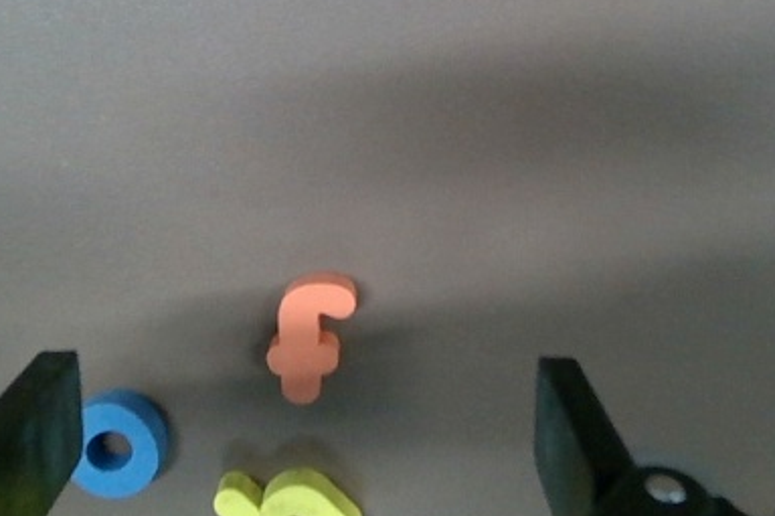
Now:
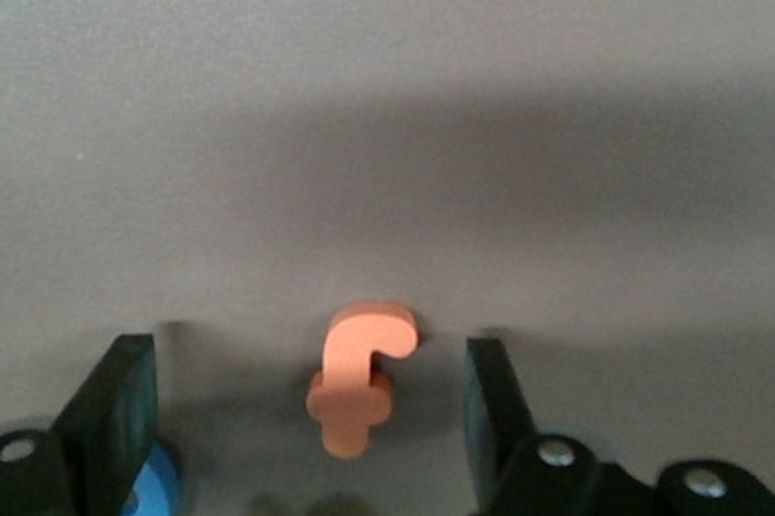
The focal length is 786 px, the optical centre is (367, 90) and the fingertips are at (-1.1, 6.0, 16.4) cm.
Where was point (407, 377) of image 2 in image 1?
[351, 333]
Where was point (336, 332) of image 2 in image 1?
[288, 300]
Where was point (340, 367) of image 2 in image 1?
[293, 329]
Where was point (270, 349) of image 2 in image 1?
[235, 313]
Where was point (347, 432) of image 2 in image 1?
[302, 382]
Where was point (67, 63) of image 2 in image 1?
[51, 84]
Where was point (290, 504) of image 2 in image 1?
[261, 445]
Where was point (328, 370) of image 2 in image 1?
[283, 332]
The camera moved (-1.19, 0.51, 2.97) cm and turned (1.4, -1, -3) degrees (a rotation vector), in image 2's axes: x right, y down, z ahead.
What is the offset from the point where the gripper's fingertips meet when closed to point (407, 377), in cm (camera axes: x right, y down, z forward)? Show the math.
Match in image 1: (351, 333)
Lens distortion: small
With the camera's turn undone = (351, 333) rotated by (-1.4, 1, 3) degrees = (351, 353)
Disparity in x = 351 - 407 = -56 px
Pixels from centre = 351 - 367 = -16 px
Depth = (focal length × move right - pixels from centre × move ahead) / disparity = (786 × (-1.19) - (-16) × 2.97) / (-56) = (-935.34 - (-47.52)) / (-56) = -887.82 / (-56) = 15.9 cm
Right of the camera = (x - centre x) × depth / focal length = (407 - 367) × 15.9 / 786 = 0.8 cm
Down from the camera = (y - centre y) × depth / focal length = (377 - 90) × 15.9 / 786 = 5.8 cm
From the fingertips = (right, down, depth) - fingertips = (0.8, 5.8, 15.9) - (-1.1, 6.0, 16.4) = (1.9, -0.2, -0.5) cm
If I closed now, would that point be between the fingertips? yes
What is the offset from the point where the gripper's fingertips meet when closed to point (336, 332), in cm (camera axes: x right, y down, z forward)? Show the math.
Match in image 1: (288, 300)
Lens distortion: small
With the camera's turn undone = (288, 300) rotated by (-1.4, 1, 3) degrees = (290, 316)
Disparity in x = 290 - 336 = -46 px
Pixels from centre = 290 - 367 = -77 px
Depth = (focal length × move right - pixels from centre × move ahead) / disparity = (786 × (-1.19) - (-77) × 2.97) / (-46) = (-935.34 - (-228.69)) / (-46) = -706.65 / (-46) = 15.4 cm
Right of the camera = (x - centre x) × depth / focal length = (336 - 367) × 15.4 / 786 = -0.6 cm
Down from the camera = (y - centre y) × depth / focal length = (332 - 90) × 15.4 / 786 = 4.7 cm
From the fingertips = (right, down, depth) - fingertips = (-0.6, 4.7, 15.4) - (-1.1, 6.0, 16.4) = (0.5, -1.3, -1.0) cm
If I closed now, would that point be between the fingertips? maybe
